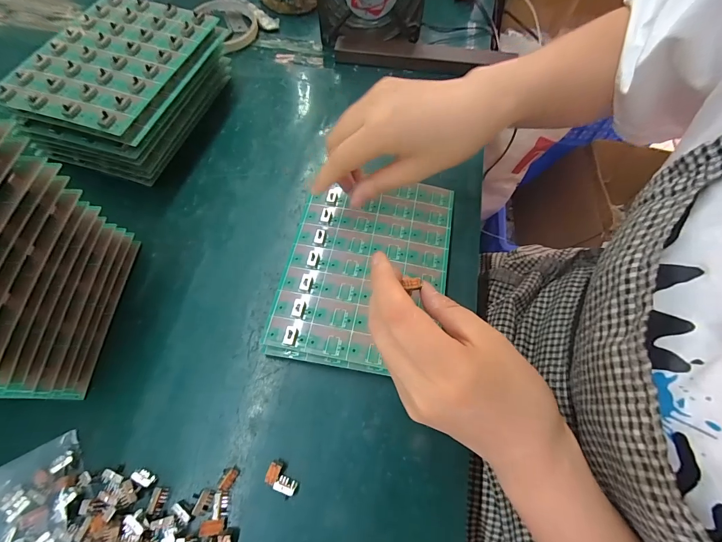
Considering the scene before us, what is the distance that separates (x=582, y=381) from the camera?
217 mm

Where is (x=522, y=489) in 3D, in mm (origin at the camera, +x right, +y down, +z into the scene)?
(87, 117, 185)

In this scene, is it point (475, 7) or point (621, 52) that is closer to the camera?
point (621, 52)

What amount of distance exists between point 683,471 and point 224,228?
1.066 feet

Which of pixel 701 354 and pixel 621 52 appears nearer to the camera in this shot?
pixel 701 354

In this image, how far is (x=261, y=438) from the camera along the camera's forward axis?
0.228m

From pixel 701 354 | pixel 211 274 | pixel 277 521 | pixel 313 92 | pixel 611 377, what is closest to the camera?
pixel 701 354

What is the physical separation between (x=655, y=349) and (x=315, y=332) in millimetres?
197

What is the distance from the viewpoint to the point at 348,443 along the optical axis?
22.8 centimetres

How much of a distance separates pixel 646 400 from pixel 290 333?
201 mm

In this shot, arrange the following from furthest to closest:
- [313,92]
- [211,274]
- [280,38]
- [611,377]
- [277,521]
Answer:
1. [280,38]
2. [313,92]
3. [211,274]
4. [277,521]
5. [611,377]

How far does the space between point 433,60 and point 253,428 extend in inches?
15.98

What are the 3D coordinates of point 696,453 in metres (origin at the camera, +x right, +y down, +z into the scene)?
(0.142, 0.077, 0.146)

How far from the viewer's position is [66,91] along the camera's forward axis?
283mm

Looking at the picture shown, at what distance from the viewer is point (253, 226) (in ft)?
0.996

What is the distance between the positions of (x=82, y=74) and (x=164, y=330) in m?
0.230

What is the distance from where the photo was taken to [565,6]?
2.411ft

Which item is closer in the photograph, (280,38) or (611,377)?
(611,377)

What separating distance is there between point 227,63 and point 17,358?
33.4cm

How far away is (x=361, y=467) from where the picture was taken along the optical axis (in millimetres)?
222

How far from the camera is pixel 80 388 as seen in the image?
0.237 metres

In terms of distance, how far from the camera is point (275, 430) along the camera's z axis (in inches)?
9.05

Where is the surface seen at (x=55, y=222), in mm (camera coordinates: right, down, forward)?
(-193, -30, 217)
